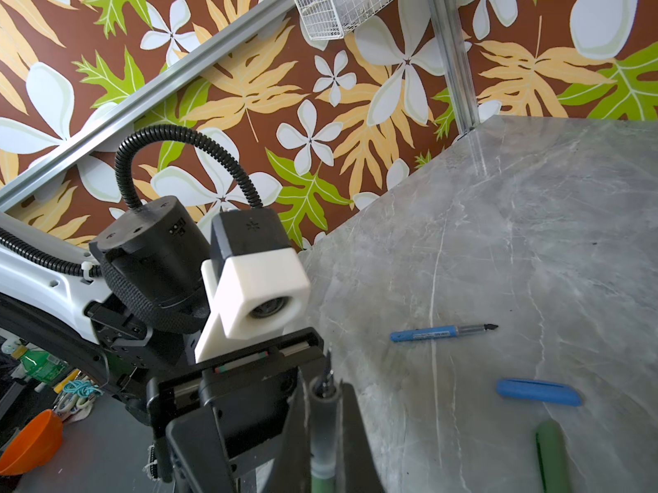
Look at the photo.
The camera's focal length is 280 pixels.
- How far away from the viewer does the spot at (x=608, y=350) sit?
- Depth: 26 centimetres.
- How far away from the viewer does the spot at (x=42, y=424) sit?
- Depth: 57 centimetres.
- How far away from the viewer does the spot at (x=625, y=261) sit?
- Depth: 31 centimetres.
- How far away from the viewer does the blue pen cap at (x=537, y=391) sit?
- Depth: 26 centimetres.
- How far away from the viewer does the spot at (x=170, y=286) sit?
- Depth: 18 centimetres.
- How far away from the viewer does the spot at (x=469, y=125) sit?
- Depth: 71 centimetres.
